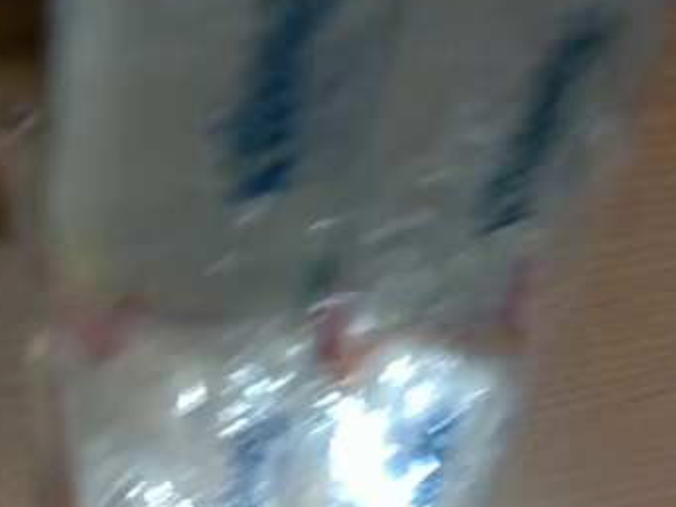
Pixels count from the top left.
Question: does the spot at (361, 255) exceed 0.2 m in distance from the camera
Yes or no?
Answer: no

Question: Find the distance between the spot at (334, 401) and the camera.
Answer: approx. 0.079 m

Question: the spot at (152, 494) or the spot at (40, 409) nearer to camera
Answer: the spot at (152, 494)

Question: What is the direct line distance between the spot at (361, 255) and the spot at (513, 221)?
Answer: approx. 0.017 m

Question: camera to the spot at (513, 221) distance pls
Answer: approx. 0.072 m

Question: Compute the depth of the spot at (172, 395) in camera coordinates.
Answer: approx. 0.073 m

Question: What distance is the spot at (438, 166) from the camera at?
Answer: approx. 0.064 m

